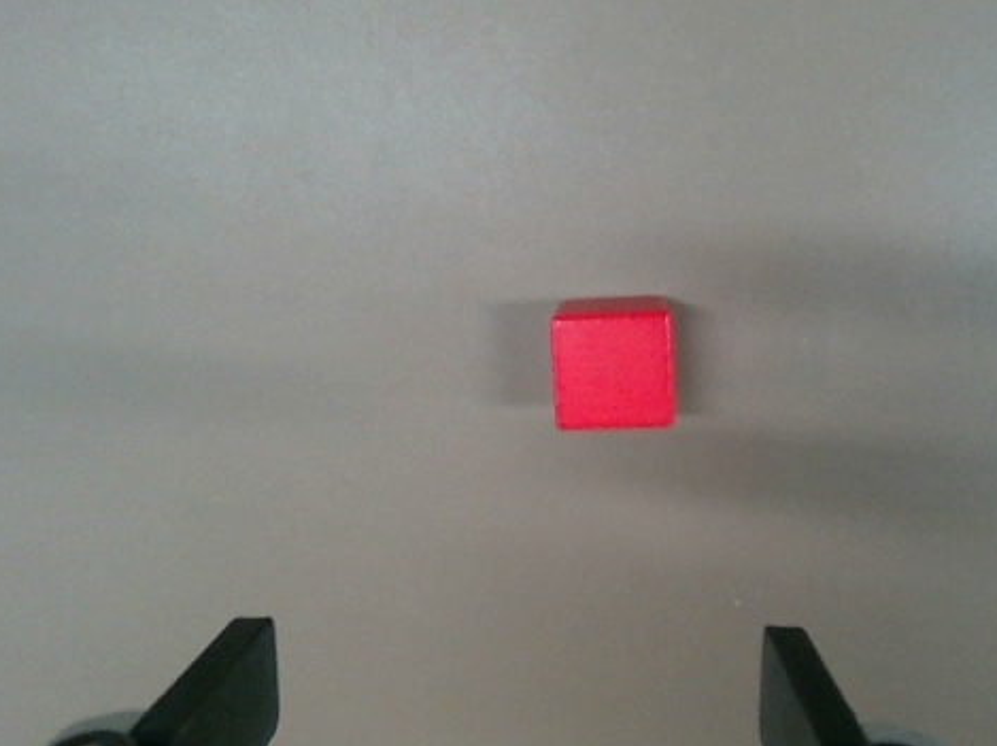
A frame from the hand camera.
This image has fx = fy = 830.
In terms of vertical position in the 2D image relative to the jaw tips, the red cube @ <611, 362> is further up.
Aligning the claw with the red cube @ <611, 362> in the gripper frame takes 1.0 inches to the right and 1.9 inches up.
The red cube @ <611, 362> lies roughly 7.5 inches from the fingertips.
